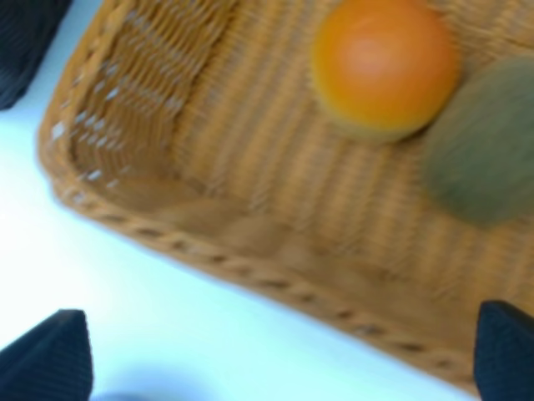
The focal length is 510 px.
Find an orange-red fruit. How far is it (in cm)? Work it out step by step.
Location: (384, 62)
Edges: (312, 70), (460, 70)
Size in pixels = 460 - 312 = 148 px
Actual size ≈ 6.4 cm
Distance from the camera = focal length × actual size / size in pixels = 510 × 6.4 / 148 = 22.1 cm
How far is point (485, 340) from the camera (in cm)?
11.0
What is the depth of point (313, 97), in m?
0.256
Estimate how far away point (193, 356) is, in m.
0.254
